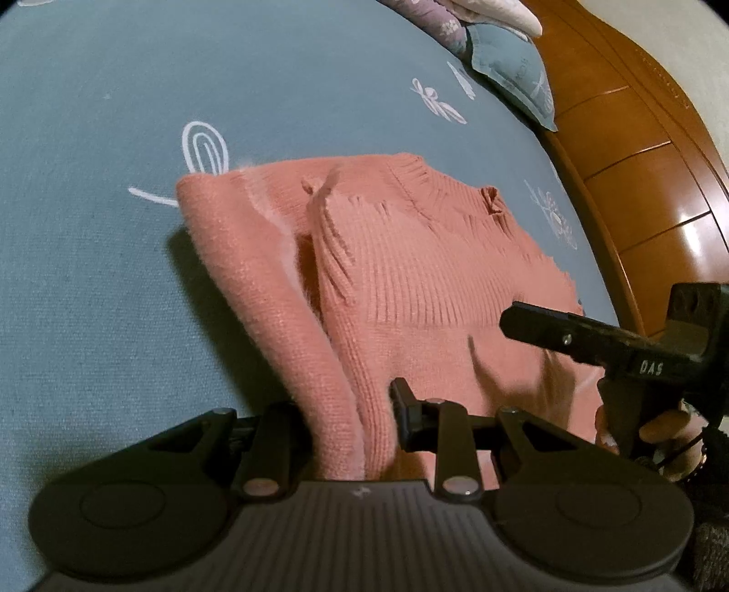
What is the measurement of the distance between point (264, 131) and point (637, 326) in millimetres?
976

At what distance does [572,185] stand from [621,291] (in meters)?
0.359

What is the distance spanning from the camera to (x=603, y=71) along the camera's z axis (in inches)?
28.67

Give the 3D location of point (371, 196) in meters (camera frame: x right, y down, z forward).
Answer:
(0.006, -0.062, 0.191)

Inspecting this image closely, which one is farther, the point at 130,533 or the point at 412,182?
the point at 412,182

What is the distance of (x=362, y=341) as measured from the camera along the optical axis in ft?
0.439

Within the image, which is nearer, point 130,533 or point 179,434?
point 130,533

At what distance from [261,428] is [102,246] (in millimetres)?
89

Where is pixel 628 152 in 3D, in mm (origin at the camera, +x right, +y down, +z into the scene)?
(828, -464, 709)

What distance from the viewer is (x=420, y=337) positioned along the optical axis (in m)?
0.164

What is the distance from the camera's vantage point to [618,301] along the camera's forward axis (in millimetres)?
742

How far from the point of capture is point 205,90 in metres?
0.155

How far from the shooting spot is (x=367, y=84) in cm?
29.1

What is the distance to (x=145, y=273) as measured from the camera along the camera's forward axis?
10.6 cm

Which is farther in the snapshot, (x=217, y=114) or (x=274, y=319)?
(x=217, y=114)

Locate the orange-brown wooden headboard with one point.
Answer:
[646,173]

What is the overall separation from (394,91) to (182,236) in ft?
1.030

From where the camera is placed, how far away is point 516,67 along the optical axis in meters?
0.683
